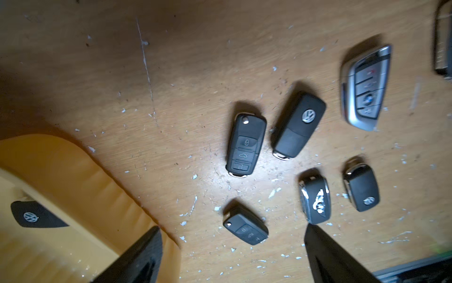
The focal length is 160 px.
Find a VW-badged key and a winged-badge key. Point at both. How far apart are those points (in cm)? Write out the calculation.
VW-badged key: pixel (299, 126), depth ≈ 15.9 cm
Winged-badge key: pixel (315, 196), depth ≈ 19.5 cm
Offset across the image ≈ 8.4 cm
Depth offset = 19.5 - 15.9 = 3.6 cm
Total distance = √(offset across the image² + depth offset²) = √(8.4² + 3.6²) = 9.1 cm
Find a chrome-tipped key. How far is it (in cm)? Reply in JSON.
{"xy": [362, 187], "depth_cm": 20.0}
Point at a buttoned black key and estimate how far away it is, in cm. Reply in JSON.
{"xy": [245, 144], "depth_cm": 16.0}
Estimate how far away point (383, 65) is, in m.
0.145
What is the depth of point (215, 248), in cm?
23.7
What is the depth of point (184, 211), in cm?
20.5
